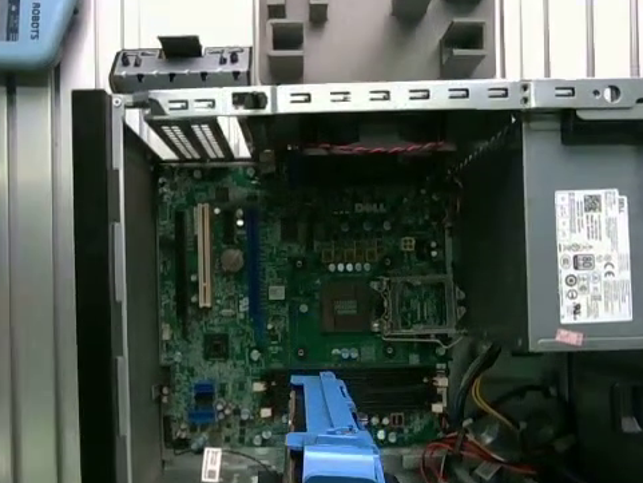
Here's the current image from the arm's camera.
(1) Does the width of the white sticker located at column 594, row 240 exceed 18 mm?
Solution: Yes.
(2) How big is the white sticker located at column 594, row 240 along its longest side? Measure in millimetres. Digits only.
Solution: 77
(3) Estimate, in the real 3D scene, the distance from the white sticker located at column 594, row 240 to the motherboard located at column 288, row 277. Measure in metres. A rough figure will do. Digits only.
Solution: 0.23
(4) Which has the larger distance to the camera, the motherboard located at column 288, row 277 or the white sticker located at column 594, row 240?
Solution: motherboard
